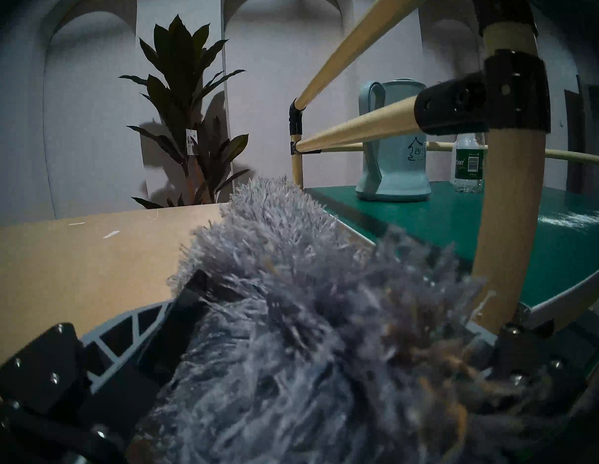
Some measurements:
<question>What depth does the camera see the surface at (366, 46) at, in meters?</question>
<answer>0.224</answer>
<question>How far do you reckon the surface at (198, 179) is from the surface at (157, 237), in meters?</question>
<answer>0.992</answer>
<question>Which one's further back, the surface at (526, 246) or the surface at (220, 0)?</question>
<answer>surface at (220, 0)</answer>
